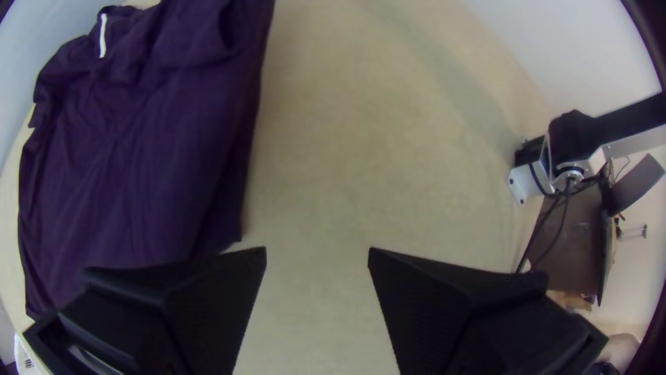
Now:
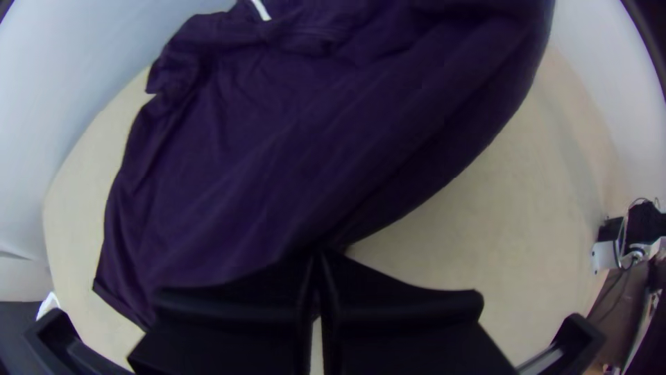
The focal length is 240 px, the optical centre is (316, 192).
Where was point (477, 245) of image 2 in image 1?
[313, 192]
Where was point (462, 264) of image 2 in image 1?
[296, 216]
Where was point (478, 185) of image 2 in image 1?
[304, 128]
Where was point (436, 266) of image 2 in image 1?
[263, 222]
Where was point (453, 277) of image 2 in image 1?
[288, 232]
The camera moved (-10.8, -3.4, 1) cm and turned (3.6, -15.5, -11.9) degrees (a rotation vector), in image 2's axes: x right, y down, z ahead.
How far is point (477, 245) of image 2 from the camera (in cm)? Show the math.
Match in image 1: (313, 192)
Lens distortion: too large to triangulate
Depth by eye ≈ 19.6 cm
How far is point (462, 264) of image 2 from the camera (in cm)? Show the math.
Match in image 1: (296, 216)
Lens distortion: too large to triangulate
Depth by eye ≈ 19.4 cm
